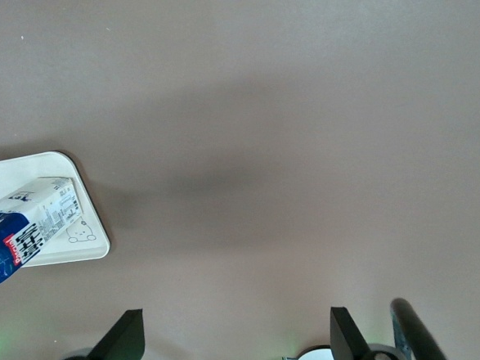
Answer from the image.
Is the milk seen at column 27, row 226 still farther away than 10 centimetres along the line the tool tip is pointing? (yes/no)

Yes.

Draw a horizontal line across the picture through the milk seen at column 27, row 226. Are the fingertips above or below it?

Below.

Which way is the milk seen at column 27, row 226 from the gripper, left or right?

Left.

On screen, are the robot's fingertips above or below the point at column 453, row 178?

Below.

